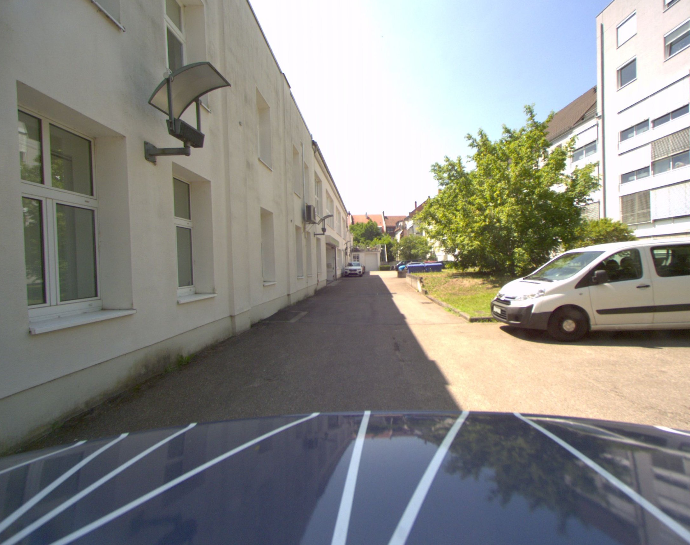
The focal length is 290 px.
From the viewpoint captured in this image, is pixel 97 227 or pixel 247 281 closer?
pixel 97 227

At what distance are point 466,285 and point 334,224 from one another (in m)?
16.1

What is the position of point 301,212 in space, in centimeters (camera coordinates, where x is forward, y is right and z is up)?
(1361, -198, 281)

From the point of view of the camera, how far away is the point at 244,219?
7351mm

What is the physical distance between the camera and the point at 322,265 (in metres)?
19.7

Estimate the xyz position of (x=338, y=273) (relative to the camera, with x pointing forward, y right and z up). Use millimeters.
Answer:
(28975, -530, -62)

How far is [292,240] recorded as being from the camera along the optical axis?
11.6 metres

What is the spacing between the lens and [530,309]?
5.28m

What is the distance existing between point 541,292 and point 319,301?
990cm

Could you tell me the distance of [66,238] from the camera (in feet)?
13.3

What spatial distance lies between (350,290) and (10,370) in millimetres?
16198

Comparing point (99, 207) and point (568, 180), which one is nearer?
point (99, 207)

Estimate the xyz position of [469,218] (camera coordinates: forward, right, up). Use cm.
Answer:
(1243, 557, 239)

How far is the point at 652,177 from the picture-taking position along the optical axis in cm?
1739

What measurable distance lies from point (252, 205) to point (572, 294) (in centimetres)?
764

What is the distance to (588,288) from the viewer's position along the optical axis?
4.97m

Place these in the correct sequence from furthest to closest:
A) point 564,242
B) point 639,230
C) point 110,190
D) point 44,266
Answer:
1. point 639,230
2. point 564,242
3. point 110,190
4. point 44,266

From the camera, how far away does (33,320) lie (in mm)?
3319

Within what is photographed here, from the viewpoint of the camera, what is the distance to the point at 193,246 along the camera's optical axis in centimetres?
595

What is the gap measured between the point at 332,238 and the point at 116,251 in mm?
18594

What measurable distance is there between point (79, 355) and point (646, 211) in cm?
2776

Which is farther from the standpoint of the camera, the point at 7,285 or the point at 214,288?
the point at 214,288

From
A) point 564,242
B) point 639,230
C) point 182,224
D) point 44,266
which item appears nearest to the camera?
point 44,266
